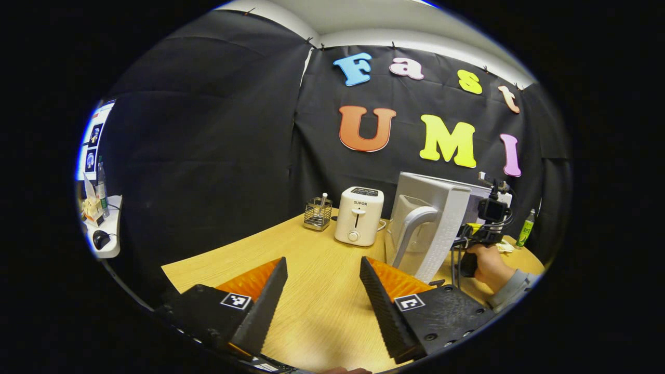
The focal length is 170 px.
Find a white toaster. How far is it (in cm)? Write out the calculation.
Location: (361, 200)
Opposite edges: (338, 212), (379, 219)
Span in the image = sqrt((379 - 338)^2 + (219 - 212)^2) = 42 px
Actual span ≈ 11.3 cm
Distance from the camera = focal length * actual span / span in the image = 170 * 11.3 / 42 = 45.7 cm
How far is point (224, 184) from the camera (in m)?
0.656
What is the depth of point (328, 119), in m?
0.852
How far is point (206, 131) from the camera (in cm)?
53.9
